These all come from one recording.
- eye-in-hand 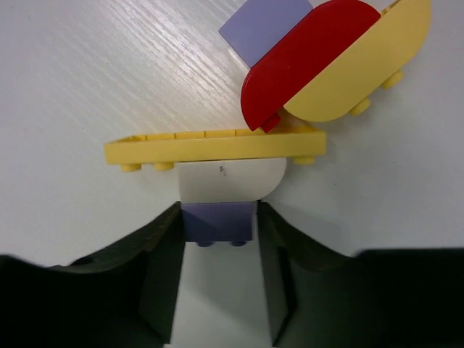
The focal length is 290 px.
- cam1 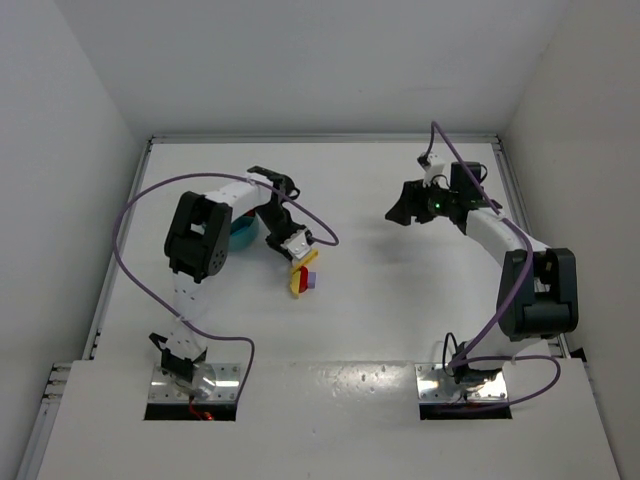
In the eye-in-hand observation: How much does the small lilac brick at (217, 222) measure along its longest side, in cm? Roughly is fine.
3 cm
